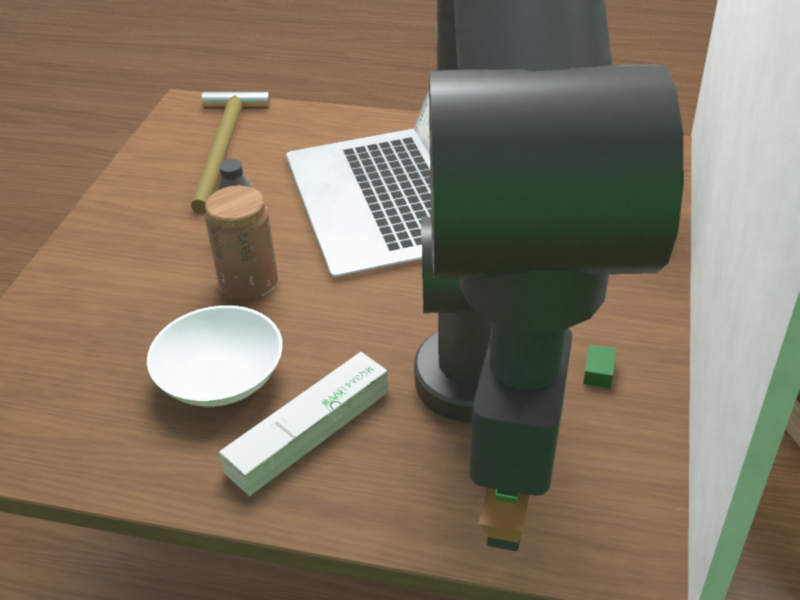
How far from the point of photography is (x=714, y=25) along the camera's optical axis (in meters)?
1.361

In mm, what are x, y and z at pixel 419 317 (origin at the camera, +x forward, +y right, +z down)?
(1203, 25, 22)

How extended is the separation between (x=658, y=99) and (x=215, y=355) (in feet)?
2.702

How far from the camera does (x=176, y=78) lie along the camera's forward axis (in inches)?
124.44

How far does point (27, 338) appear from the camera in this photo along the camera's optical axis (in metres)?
1.197

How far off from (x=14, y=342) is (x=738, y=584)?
128.0 cm

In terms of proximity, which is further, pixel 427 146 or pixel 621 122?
pixel 427 146

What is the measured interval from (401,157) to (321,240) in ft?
0.743

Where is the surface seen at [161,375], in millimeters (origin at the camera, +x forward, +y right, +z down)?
(1104, -275, 87)

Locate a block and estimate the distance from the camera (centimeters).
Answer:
[599, 366], 109.9 centimeters

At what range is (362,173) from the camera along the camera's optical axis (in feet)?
4.672

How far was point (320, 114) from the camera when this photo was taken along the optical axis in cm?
158.0

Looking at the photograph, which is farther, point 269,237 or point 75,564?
point 75,564

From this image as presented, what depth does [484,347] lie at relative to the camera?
3.376ft

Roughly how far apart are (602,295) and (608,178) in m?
0.091

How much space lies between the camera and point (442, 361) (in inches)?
42.16

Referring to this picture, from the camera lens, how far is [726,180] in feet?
3.325

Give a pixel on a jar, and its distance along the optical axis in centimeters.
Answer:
(241, 242), 116.9 centimeters

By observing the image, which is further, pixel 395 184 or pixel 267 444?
pixel 395 184
